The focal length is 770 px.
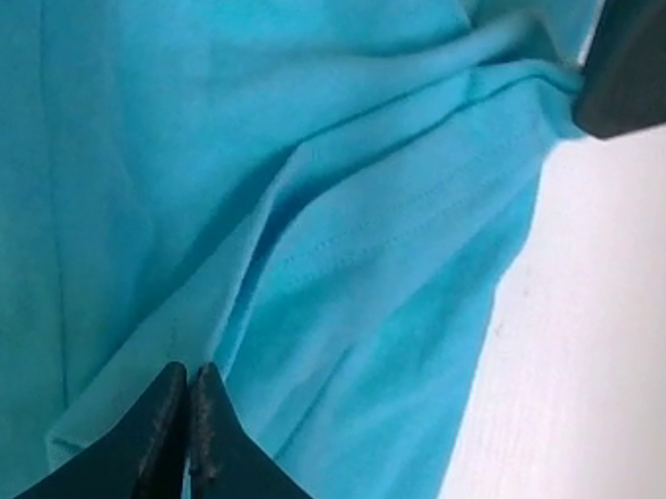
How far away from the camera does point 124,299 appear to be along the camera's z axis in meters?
0.157

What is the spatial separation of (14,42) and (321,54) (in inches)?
2.68

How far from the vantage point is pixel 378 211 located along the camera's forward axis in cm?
18.1

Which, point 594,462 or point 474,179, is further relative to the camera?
point 594,462

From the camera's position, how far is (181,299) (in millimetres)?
159

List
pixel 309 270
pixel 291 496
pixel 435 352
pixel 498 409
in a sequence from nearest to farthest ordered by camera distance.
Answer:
pixel 291 496 → pixel 309 270 → pixel 435 352 → pixel 498 409

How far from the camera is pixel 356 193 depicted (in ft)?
0.585

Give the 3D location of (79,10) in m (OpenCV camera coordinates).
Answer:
(-0.050, -0.048, 0.150)

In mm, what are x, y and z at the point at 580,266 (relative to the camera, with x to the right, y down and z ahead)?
(72, 5, 239)

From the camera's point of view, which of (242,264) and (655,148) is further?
(655,148)

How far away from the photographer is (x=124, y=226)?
0.157m

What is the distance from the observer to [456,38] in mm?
192

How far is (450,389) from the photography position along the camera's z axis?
8.17 inches

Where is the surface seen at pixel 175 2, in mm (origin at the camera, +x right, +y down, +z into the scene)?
(-33, -52, 161)

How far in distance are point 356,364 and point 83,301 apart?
7.1 centimetres

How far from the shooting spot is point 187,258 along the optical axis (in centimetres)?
16.5

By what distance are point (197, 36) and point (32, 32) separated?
3.5cm

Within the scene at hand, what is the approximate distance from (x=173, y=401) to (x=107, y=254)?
0.048 meters

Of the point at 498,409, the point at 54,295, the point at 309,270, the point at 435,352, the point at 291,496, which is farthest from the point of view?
the point at 498,409

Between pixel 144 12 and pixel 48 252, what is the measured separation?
5.3 cm

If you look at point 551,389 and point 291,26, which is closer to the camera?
point 291,26

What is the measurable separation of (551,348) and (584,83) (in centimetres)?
8.4

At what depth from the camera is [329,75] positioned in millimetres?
176
